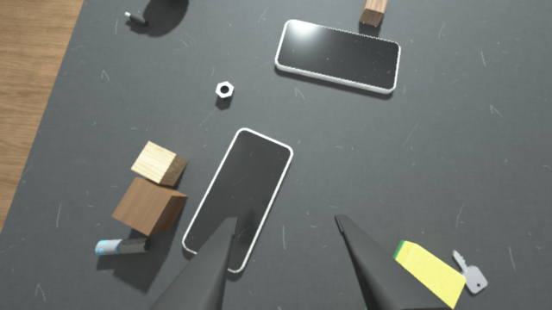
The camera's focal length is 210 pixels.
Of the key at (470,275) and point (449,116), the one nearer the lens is the key at (470,275).
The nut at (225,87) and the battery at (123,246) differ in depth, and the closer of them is the battery.
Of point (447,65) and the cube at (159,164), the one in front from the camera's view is the cube at (159,164).
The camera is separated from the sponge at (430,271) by 0.210 meters.
